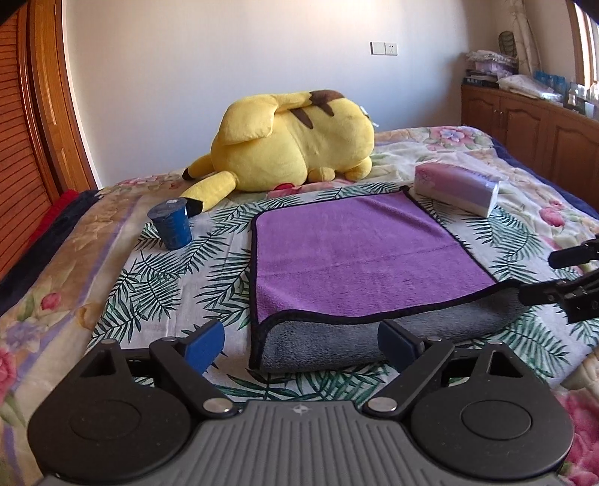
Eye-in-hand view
Q: Tell me: the spot at (310,436) or the spot at (128,151), which is nearer the camera? Reply in plain English.
A: Comparing how far the spot at (310,436) and the spot at (128,151) are from the camera, the nearer is the spot at (310,436).
Q: Give me the difference in range between the spot at (195,132) and the spot at (133,231), the first being farther. Reply in plain English.
A: In this image, the spot at (195,132) is behind the spot at (133,231) by roughly 90.9 centimetres.
Q: Let me know the depth of the spot at (280,408). Reply in plain English.
A: The spot at (280,408) is at a depth of 5.9 centimetres.
Q: Which has the lower depth value, the spot at (498,144) or the spot at (90,193)? Reply in plain English.
A: Looking at the spot at (498,144) and the spot at (90,193), the camera sits closer to the spot at (90,193).
